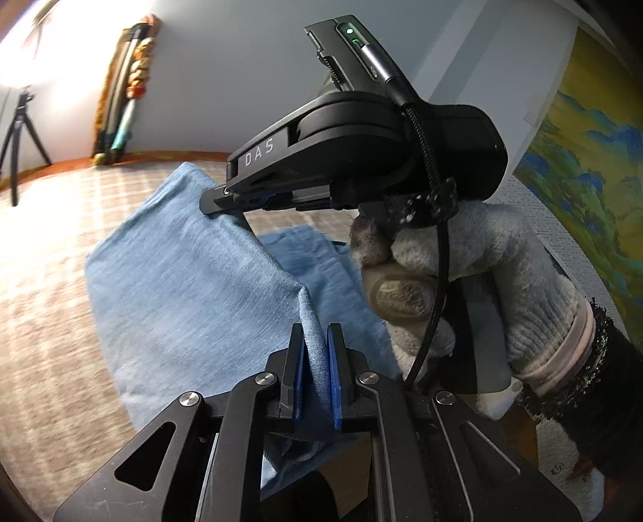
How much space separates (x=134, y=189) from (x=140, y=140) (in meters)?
0.224

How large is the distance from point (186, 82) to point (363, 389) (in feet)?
2.112

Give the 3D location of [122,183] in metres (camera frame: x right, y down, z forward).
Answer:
(-0.334, -0.141, 0.306)

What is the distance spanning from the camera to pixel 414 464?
0.039 m

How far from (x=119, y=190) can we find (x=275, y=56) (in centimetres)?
51.5

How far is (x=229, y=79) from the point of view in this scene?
0.454 m

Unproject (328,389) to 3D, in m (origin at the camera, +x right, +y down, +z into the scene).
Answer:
(0.005, 0.050, 0.092)

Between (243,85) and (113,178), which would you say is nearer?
(113,178)

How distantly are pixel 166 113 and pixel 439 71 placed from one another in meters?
0.683

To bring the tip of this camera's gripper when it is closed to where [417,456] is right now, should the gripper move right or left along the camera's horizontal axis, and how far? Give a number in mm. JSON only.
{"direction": "right", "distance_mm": 23}

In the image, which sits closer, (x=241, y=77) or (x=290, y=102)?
(x=241, y=77)

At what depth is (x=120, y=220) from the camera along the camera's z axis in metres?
0.254

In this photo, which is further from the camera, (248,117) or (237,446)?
(248,117)

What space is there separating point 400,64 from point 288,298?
0.601 meters

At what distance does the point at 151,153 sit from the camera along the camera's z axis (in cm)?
43.3

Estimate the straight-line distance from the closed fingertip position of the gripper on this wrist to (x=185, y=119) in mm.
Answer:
609

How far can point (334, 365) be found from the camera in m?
0.088

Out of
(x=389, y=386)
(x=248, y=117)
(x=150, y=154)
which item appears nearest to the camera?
(x=389, y=386)

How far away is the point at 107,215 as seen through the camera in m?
0.245

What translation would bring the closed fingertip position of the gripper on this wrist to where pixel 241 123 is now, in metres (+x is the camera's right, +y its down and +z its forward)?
(-0.213, -0.437, 0.455)

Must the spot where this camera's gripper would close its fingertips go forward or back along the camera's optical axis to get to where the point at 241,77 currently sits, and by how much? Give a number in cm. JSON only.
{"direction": "forward", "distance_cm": 34.1}

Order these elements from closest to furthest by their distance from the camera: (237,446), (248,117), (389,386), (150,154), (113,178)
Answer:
(237,446) < (389,386) < (113,178) < (150,154) < (248,117)

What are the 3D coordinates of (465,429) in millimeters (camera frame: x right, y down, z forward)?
(40, 44, 47)

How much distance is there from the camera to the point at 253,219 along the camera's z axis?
0.416 m

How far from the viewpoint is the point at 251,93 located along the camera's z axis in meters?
0.530

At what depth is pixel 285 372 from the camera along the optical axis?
7.9 centimetres
